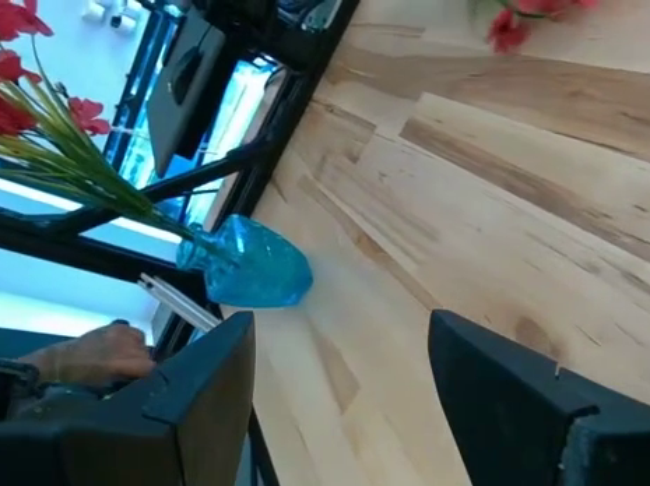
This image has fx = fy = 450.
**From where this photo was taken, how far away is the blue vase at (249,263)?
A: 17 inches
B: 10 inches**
A

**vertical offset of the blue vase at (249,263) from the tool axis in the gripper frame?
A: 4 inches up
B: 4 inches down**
B

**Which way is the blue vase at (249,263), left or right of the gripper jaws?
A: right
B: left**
B

